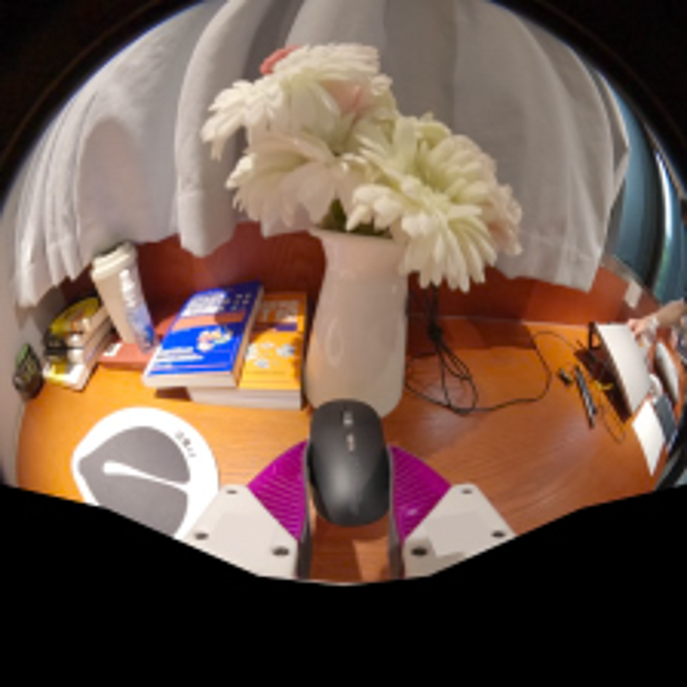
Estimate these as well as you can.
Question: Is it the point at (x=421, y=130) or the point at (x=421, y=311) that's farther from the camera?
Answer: point at (x=421, y=311)

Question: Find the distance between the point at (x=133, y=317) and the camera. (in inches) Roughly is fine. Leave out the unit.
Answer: 12

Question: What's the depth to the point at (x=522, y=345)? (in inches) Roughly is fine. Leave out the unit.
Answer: 18

